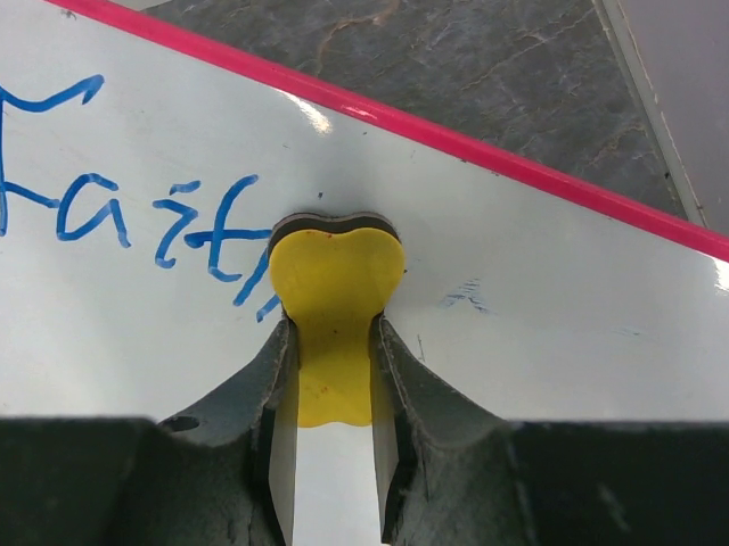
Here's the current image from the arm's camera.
If I'm looking through this camera, how far away is the surface at (76,338)? [centimeters] A rough figure will do. Tell me briefly. Answer: Depth: 20 cm.
Depth to the surface at (481,76), please. [centimeters] A rough figure will do. Answer in a sentence. Answer: It's about 35 cm away.
how far away is the surface at (259,485) from the camera in this shot
[centimeters] A rough figure will do. Answer in a sentence. Answer: I'd estimate 7 cm.
Say the depth of the surface at (423,512). [centimeters] A rough figure will do. Tell me briefly. Answer: 6 cm.
What distance is the surface at (336,410) from the camera at? [centimeters] A rough figure will do. Answer in a sentence. Answer: Its depth is about 15 cm.
